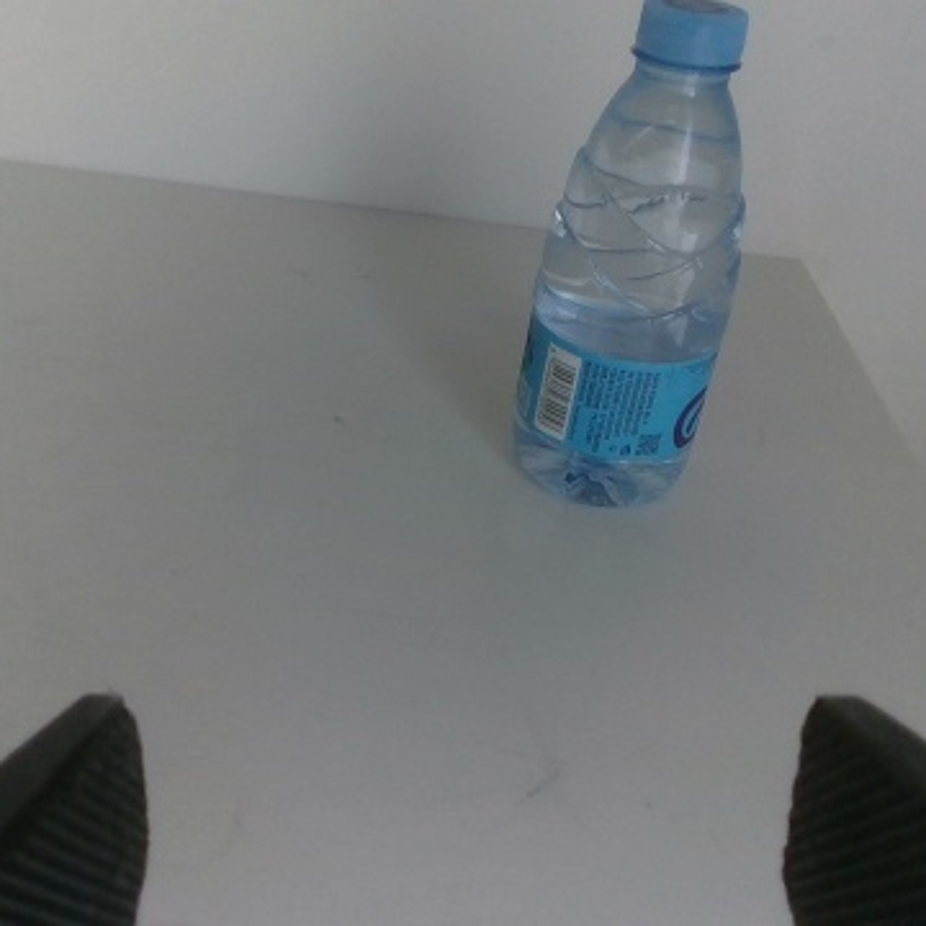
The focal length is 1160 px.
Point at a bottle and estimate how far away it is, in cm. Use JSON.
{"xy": [639, 266], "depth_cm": 36.7}
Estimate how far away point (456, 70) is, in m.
0.600
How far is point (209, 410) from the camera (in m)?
0.450
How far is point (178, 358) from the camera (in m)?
0.481
